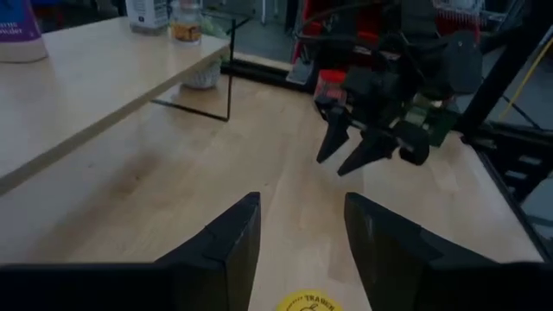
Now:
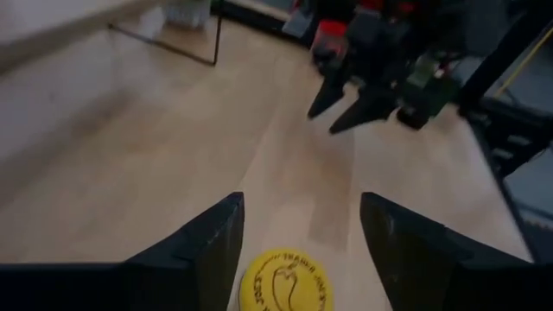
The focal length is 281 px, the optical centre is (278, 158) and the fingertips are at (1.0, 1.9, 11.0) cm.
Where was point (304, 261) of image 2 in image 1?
[324, 301]
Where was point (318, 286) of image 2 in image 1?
out of view
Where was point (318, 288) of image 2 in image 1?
out of view
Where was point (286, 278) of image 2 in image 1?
out of view
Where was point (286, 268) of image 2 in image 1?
[308, 308]
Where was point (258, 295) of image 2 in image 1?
out of view
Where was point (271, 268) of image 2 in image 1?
[295, 309]
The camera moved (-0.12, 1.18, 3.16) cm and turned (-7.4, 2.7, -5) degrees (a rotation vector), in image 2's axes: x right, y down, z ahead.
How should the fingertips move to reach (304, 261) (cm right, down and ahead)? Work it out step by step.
Match in image 1: (324, 301)
Lens distortion: small
Corrected for the turn = (324, 301) rotated by (7.4, -2.7, 5) degrees = (298, 260)
Disparity in x = 298 - 304 = -6 px, too small to triangulate
Depth by eye: about 15.5 cm
Right of the camera = (x - centre x) * depth / focal length = (304 - 278) * 15.5 / 281 = 1.4 cm
Down from the camera = (y - centre y) * depth / focal length = (261 - 158) * 15.5 / 281 = 5.7 cm
From the fingertips = (right, down, depth) - fingertips = (1.4, 5.7, 15.5) - (1.0, 1.9, 11.0) = (0.4, 3.8, 4.5) cm
Between the fingers? no
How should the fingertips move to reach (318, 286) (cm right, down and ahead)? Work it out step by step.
Match in image 1: out of view, so can't triangulate
Depth by eye: about 14.7 cm
Right of the camera = (x - centre x) * depth / focal length = (318 - 278) * 14.7 / 281 = 2.1 cm
Down from the camera = (y - centre y) * depth / focal length = (286 - 158) * 14.7 / 281 = 6.7 cm
From the fingertips = (right, down, depth) - fingertips = (2.1, 6.7, 14.7) - (1.0, 1.9, 11.0) = (1.1, 4.8, 3.7) cm
Between the fingers? no
